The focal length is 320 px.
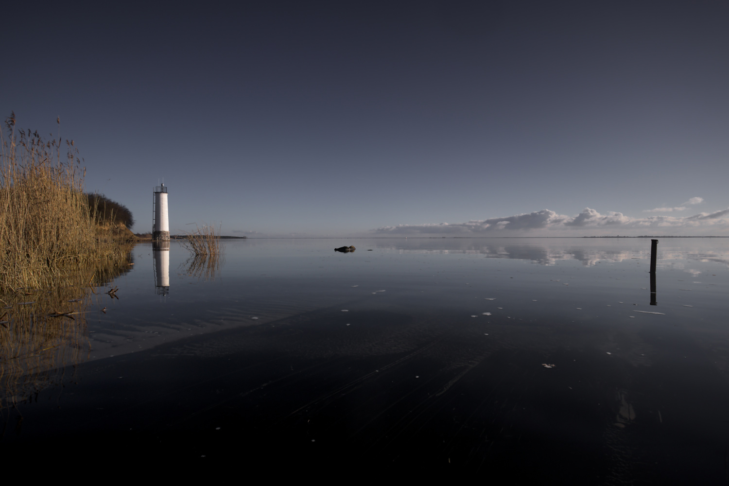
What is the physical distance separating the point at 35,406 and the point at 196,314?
257 cm

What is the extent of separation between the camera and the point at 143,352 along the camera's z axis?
121 inches

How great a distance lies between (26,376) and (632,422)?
4236mm

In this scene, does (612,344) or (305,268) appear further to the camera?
(305,268)

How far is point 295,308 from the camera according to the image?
5.01 meters

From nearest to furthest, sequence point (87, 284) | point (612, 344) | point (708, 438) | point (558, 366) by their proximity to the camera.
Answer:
point (708, 438) < point (558, 366) < point (612, 344) < point (87, 284)

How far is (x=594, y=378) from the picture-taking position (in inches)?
101

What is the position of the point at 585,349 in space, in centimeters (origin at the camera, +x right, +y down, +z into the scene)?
(218, 105, 319)

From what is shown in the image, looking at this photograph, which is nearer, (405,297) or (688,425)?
(688,425)

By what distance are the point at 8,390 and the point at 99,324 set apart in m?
1.94

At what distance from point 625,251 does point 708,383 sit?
23.8 meters

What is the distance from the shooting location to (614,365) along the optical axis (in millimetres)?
2812

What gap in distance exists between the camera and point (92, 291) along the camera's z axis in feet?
19.7

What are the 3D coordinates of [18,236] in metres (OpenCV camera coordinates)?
(-6.66, -0.12, 6.22)

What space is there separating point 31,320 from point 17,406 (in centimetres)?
277

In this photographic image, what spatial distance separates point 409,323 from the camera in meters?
4.16

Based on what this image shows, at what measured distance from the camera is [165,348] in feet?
10.4

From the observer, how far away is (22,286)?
580 centimetres

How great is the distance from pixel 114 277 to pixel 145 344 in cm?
648

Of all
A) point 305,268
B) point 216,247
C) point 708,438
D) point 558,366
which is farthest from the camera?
point 216,247

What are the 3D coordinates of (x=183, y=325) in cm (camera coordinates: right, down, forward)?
(-224, 103, 401)

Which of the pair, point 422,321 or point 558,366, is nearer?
point 558,366

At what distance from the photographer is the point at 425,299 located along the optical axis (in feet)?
18.9
